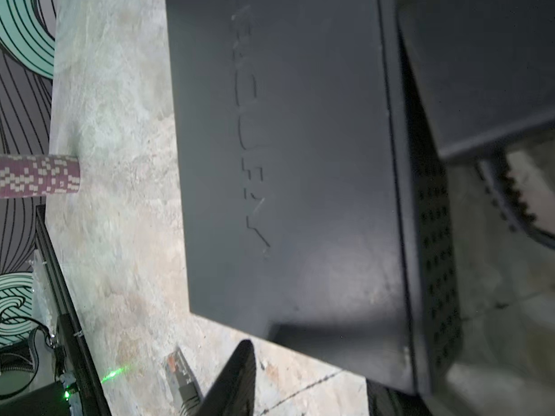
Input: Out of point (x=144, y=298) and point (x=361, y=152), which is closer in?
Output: Point (x=361, y=152)
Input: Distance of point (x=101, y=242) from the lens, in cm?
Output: About 30.8 cm
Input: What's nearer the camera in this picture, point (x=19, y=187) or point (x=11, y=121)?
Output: Point (x=19, y=187)
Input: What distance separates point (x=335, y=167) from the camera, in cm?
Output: About 7.3 cm
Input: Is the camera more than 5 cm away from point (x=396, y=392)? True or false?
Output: True
